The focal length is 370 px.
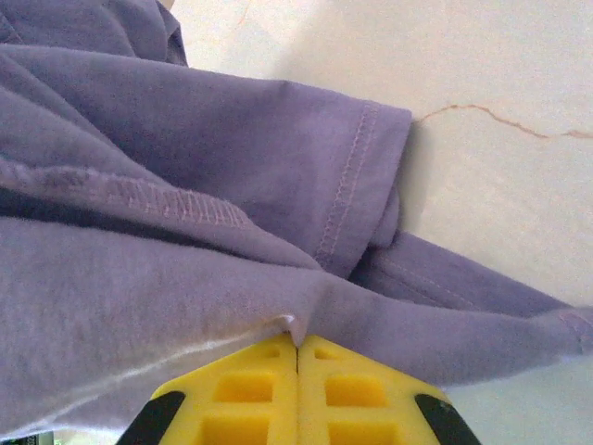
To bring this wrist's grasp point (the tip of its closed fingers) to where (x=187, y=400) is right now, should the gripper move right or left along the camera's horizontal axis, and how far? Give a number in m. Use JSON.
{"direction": "left", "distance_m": 0.020}

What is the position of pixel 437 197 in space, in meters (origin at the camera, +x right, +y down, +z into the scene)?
(0.058, -0.010, 0.146)

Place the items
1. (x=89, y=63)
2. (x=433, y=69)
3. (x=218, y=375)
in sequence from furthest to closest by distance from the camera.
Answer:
1. (x=433, y=69)
2. (x=89, y=63)
3. (x=218, y=375)

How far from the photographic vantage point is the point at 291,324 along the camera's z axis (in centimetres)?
8.4

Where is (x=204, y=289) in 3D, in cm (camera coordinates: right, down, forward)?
(-2.0, 1.5, 8.0)

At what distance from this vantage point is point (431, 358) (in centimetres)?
10.3

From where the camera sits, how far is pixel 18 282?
6.9 centimetres

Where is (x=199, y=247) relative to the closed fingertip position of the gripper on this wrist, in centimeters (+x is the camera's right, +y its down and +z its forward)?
(-2.7, -2.7, 0.3)

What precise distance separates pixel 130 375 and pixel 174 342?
0.013m

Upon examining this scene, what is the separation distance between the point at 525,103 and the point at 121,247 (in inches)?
5.61

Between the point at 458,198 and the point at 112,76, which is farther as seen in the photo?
the point at 458,198

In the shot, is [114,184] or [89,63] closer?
[114,184]

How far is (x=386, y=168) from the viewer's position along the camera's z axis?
0.488ft

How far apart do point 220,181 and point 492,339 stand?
0.357 feet

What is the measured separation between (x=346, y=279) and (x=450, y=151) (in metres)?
0.067

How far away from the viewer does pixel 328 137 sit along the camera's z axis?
0.499ft

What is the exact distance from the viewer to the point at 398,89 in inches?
6.80

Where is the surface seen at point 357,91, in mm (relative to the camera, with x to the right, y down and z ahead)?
(33, -69, 190)

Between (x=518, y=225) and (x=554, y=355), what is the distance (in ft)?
0.139

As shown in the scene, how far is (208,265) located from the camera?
0.085m

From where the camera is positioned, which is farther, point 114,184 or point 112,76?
point 112,76

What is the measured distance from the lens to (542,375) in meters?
0.107

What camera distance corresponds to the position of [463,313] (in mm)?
114

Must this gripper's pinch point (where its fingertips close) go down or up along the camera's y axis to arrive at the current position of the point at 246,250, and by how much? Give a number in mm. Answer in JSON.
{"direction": "up", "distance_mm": 26}

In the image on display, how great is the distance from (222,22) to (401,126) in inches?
9.56

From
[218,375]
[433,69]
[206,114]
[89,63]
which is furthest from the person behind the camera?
[433,69]

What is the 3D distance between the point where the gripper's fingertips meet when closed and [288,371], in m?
0.023
